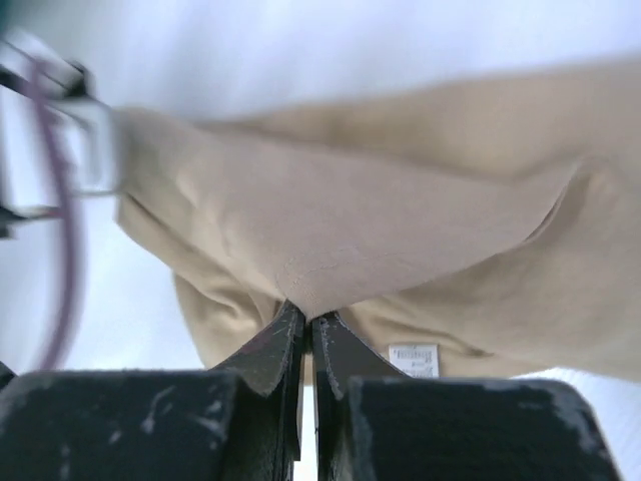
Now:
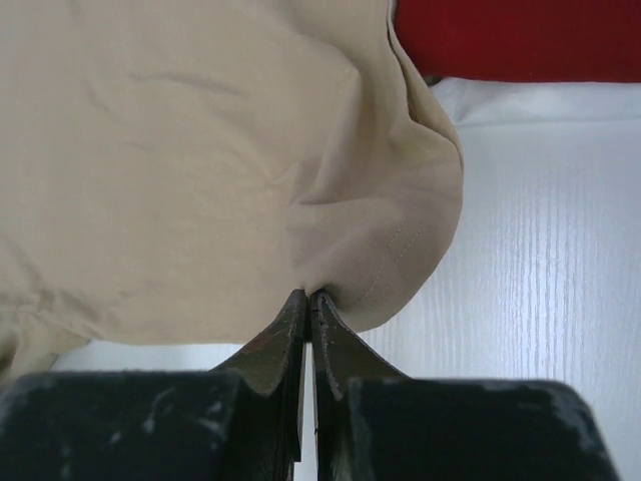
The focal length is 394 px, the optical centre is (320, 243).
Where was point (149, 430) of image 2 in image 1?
on the gripper
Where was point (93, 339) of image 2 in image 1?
hidden
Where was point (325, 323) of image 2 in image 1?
on the gripper
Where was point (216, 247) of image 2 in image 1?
hidden
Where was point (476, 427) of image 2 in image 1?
on the gripper
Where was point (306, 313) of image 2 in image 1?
on the gripper
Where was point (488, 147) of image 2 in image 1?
out of view
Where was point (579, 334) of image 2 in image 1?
out of view
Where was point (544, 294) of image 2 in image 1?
out of view
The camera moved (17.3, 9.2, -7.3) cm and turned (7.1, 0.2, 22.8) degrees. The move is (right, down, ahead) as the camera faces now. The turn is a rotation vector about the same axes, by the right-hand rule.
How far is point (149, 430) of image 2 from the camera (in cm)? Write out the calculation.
In image 1: it moves with the camera, so can't triangulate
Estimated depth ≈ 3.0 cm
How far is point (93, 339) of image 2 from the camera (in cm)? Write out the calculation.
In image 1: hidden, so can't triangulate
Estimated depth ≈ 36.7 cm
